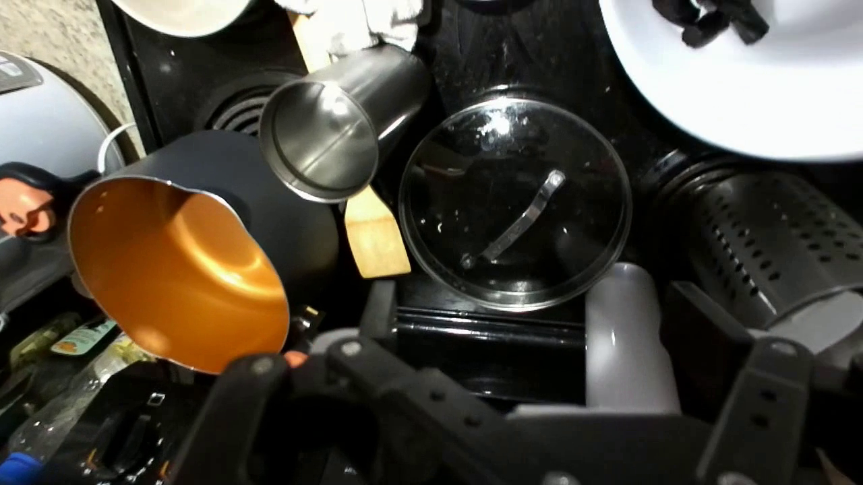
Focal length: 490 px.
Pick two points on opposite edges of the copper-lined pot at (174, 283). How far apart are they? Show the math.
Real size ≈ 19.1 cm
Edge pixels: (120, 170), (288, 327)
Apparent size = √((288 − 120)² + (327 − 170)²) = 230 px
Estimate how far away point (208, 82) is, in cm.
50.2
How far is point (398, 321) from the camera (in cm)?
60.0
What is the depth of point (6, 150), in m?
0.468
